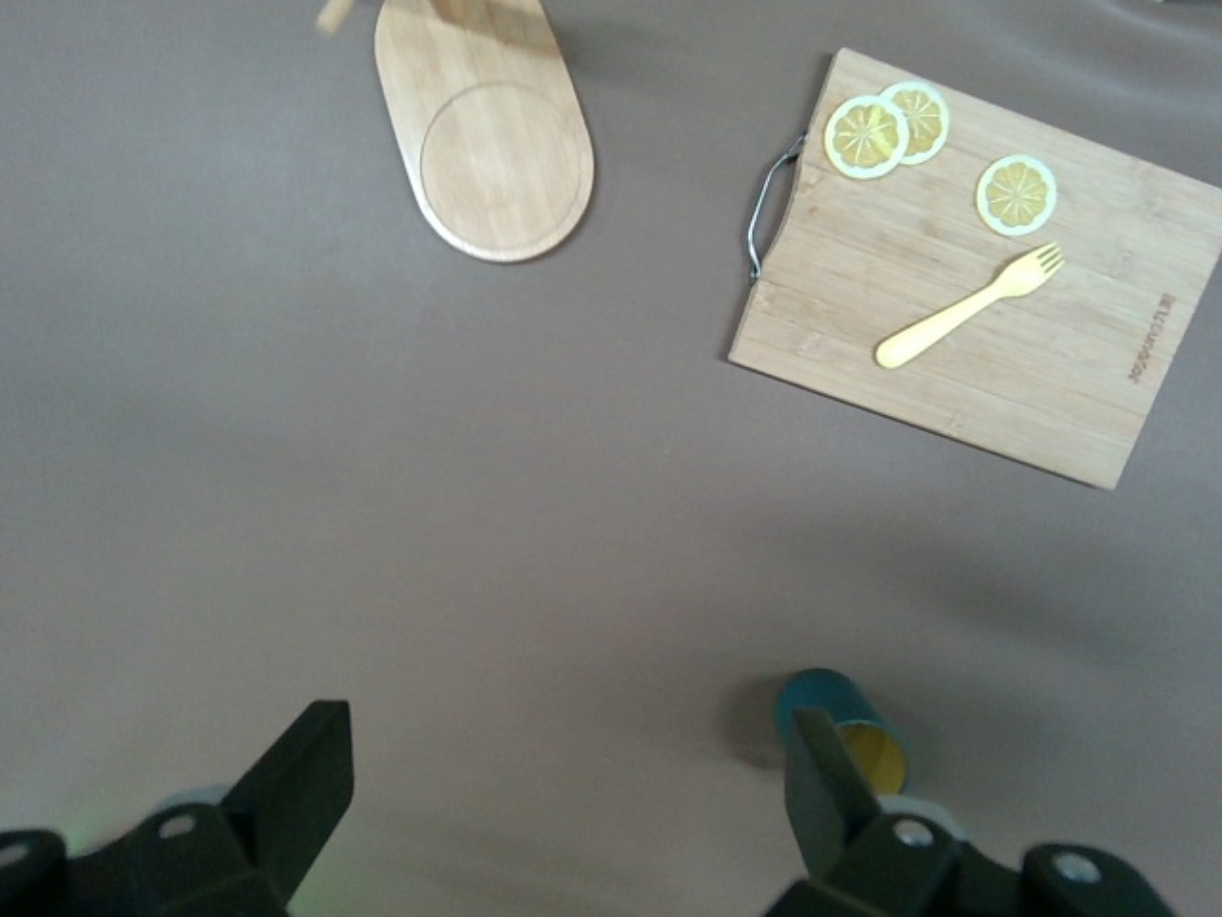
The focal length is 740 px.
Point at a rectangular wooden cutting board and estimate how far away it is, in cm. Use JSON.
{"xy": [1051, 381], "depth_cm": 57.5}
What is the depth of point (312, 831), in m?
0.132
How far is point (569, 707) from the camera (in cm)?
62.7
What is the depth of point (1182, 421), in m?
0.594
